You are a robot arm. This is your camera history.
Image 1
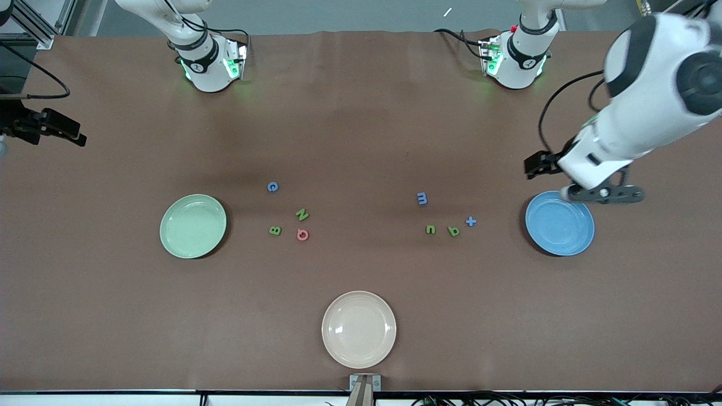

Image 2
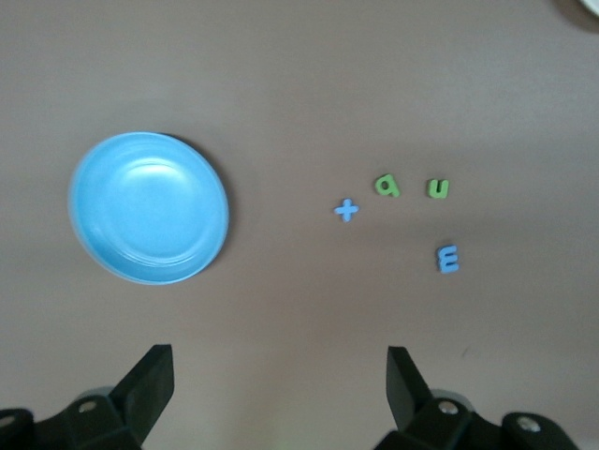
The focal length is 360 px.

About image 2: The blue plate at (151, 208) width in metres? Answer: about 0.20m
